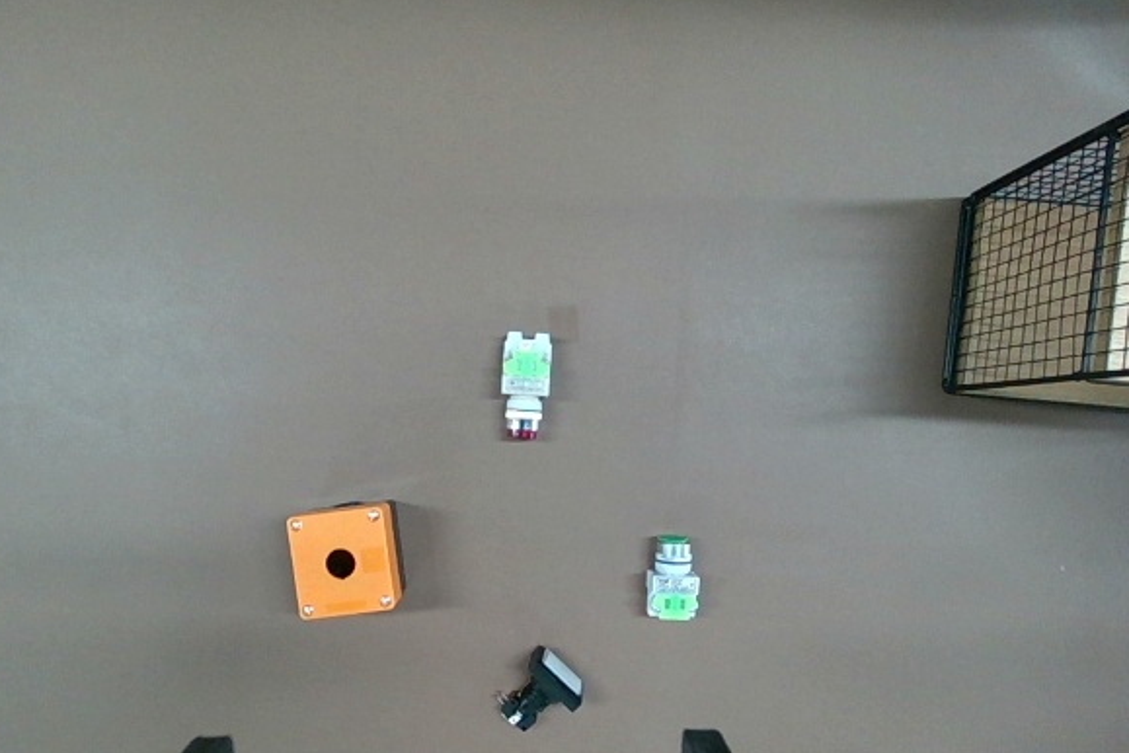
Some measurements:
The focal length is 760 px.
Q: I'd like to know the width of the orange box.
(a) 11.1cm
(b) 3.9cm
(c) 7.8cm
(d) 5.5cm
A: (c) 7.8cm
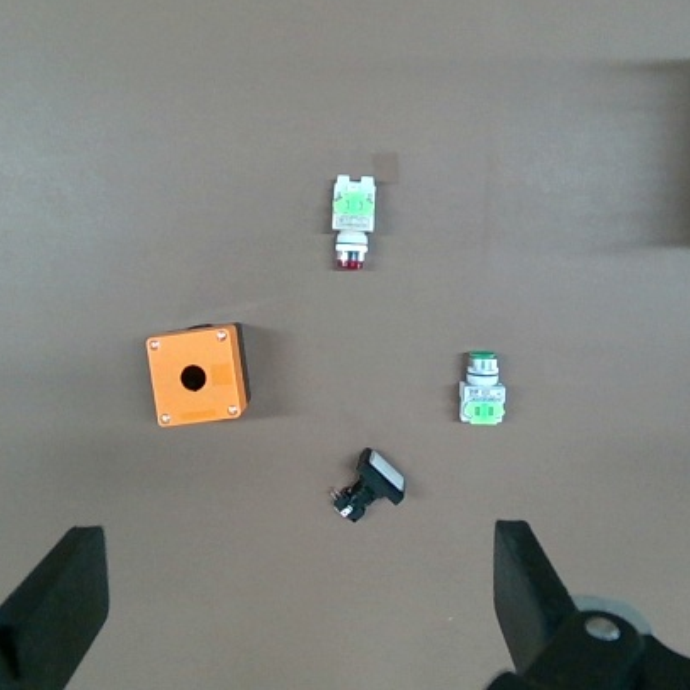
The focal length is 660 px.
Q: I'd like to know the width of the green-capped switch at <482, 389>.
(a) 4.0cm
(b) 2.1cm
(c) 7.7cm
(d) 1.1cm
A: (a) 4.0cm
